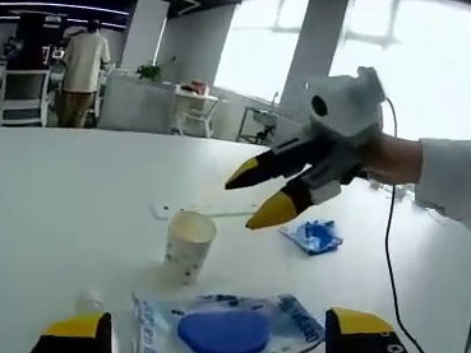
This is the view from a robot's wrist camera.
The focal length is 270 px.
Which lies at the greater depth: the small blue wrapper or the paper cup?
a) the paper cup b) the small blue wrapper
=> b
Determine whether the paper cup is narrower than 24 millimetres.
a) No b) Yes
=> a
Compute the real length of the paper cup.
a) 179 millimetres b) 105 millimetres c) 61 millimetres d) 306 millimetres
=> b
